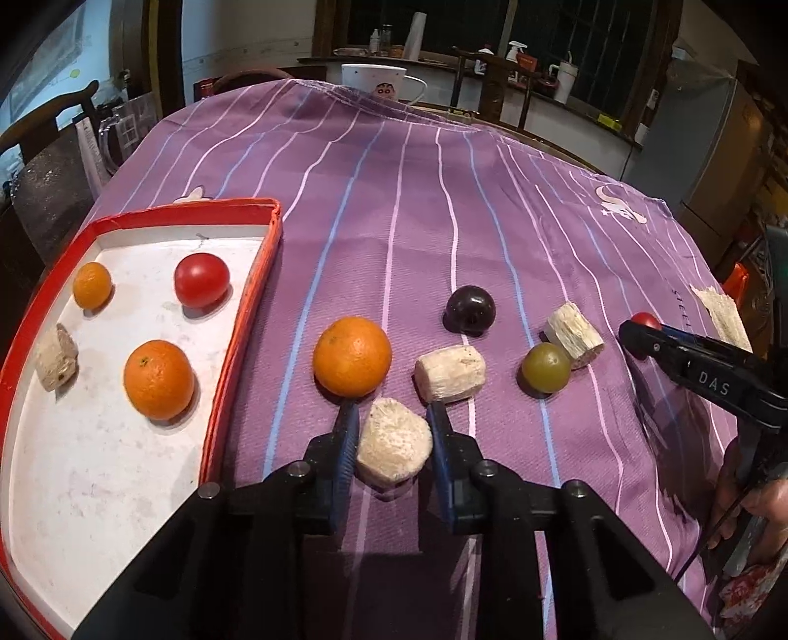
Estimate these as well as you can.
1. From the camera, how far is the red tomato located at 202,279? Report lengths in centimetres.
13.6
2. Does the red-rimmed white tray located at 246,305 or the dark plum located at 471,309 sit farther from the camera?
dark plum
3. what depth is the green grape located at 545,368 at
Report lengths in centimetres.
13.7
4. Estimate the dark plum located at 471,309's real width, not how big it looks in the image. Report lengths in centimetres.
2.8
